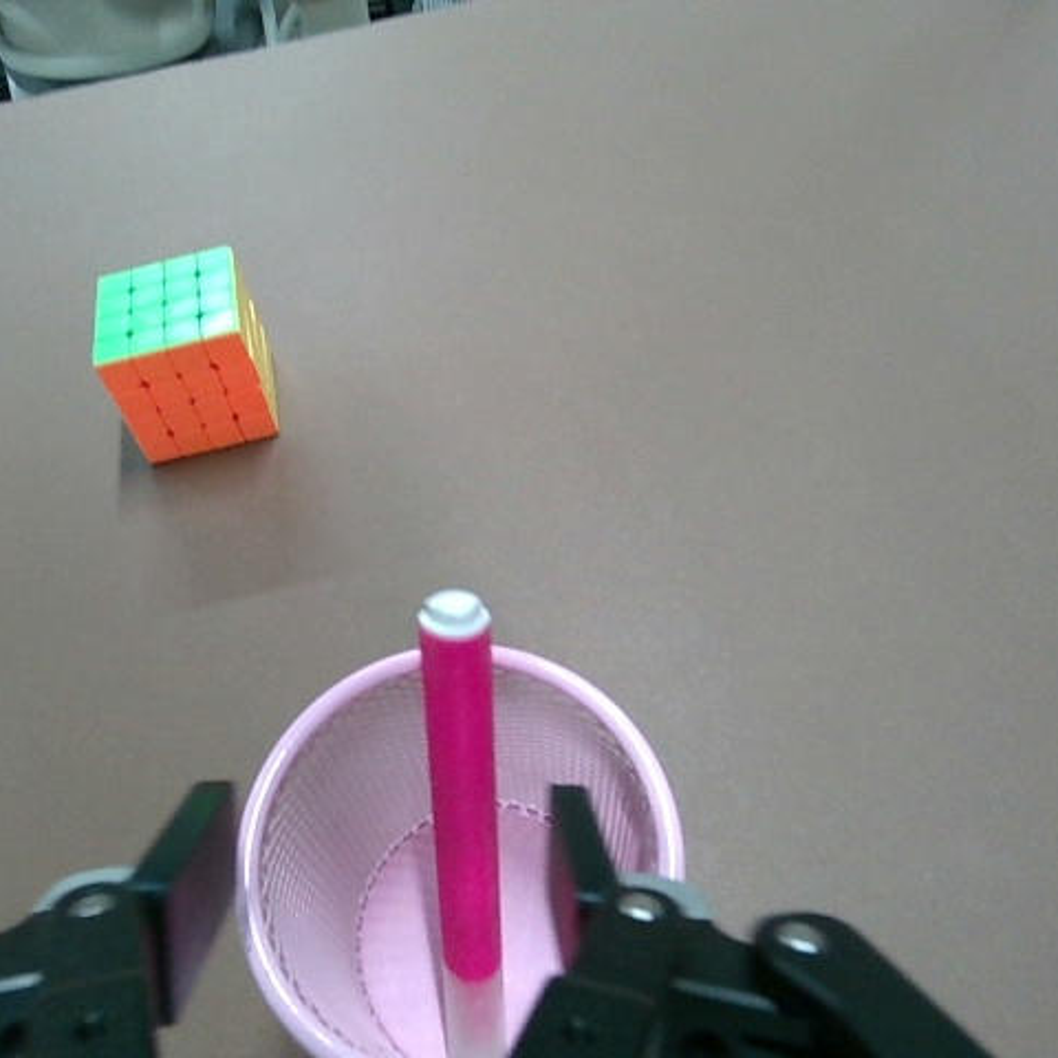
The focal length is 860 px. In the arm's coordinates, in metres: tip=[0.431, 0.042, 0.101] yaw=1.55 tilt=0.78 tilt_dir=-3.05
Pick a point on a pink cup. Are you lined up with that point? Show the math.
Pink cup: at (386, 926)
Spot straight below the gripper: (432, 941)
Error right in the picture ≈ -0.017 m
Error up in the picture ≈ 0.014 m
Picture right, in the arm's axes = (cos(yaw), sin(yaw)) = (cos(1.55), sin(1.55)) = (0.021, 1.000)
Picture up, in the arm's axes = (-sin(yaw), cos(yaw)) = (-1.000, 0.021)
Move = error right * picture right + error up * picture up = -0.017 * (0.021, 1.000) + 0.014 * (-1.000, 0.021) = (-0.014, -0.017) m
New position = tip + move = (0.431, 0.042) + (-0.014, -0.017) = (0.417, 0.025) m
Distance to move = sqrt((-0.014)^2 + (-0.017)^2) = 0.022 m
Lined up (within 0.02 m)? 0.022 >= 0.02, so no
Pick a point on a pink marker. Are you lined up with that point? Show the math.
Pink marker: at (457, 794)
Spot straight below the gripper: (432, 941)
Error right in the picture ≈ 0.012 m
Error up in the picture ≈ 0.020 m
Picture right, in the arm's axes = (cos(yaw), sin(yaw)) = (cos(1.55), sin(1.55)) = (0.021, 1.000)
Picture up, in the arm's axes = (-sin(yaw), cos(yaw)) = (-1.000, 0.021)
Move = error right * picture right + error up * picture up = 0.012 * (0.021, 1.000) + 0.020 * (-1.000, 0.021) = (-0.020, 0.012) m
New position = tip + move = (0.431, 0.042) + (-0.020, 0.012) = (0.411, 0.054) m
Distance to move = sqrt((-0.020)^2 + 0.012^2) = 0.023 m
Lined up (within 0.02 m)? 0.023 >= 0.02, so no
